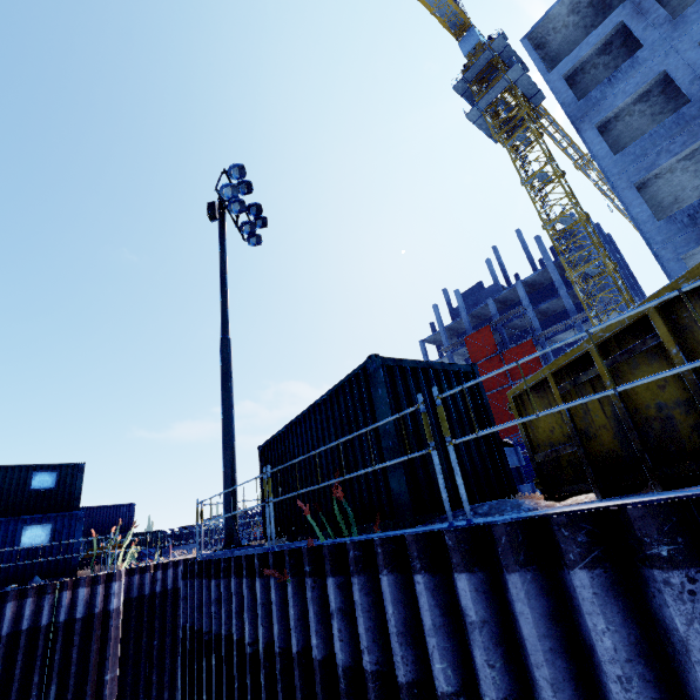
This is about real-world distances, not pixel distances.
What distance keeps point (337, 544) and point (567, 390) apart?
3.49 metres

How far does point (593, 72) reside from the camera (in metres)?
20.8

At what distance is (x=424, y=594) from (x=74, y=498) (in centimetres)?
2109

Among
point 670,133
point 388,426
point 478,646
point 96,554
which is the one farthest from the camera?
point 96,554

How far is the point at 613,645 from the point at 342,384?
5001 mm

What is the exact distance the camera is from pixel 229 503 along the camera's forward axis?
9063 mm

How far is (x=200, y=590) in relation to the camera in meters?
7.81

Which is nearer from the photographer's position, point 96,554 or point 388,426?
point 388,426

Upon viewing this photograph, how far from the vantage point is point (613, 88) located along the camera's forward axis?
1808 centimetres

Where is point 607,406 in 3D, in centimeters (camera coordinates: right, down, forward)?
(288, 65, 424)

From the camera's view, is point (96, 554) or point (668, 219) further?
point (96, 554)

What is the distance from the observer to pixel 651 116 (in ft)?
63.1

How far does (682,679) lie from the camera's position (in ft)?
7.18

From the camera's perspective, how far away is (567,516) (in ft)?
8.83

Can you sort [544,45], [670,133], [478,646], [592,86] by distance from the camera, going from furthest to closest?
[544,45]
[592,86]
[670,133]
[478,646]

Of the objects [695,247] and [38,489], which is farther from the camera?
[38,489]

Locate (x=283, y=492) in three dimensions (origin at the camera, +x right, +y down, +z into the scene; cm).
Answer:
(-156, 338, 877)

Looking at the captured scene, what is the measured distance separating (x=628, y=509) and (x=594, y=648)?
959mm

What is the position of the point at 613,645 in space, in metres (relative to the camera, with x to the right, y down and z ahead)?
(1.67, 1.87, 2.37)

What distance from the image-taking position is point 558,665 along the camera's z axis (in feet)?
8.62

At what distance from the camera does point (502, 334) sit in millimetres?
46709

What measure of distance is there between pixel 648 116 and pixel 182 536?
48.0 meters

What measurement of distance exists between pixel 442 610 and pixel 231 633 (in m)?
5.02
